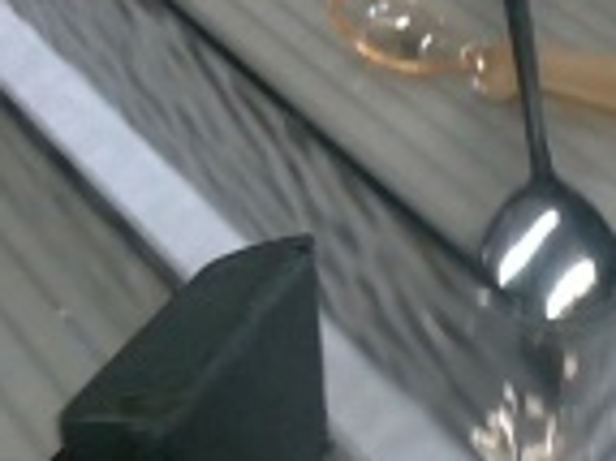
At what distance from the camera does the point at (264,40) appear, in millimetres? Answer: 295 millimetres
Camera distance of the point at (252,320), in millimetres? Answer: 85 millimetres
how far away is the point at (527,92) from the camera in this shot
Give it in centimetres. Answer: 25.9 centimetres
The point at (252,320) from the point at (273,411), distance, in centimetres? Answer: 0.9 centimetres
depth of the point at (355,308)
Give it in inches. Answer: 8.2 inches
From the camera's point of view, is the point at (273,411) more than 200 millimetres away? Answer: nope
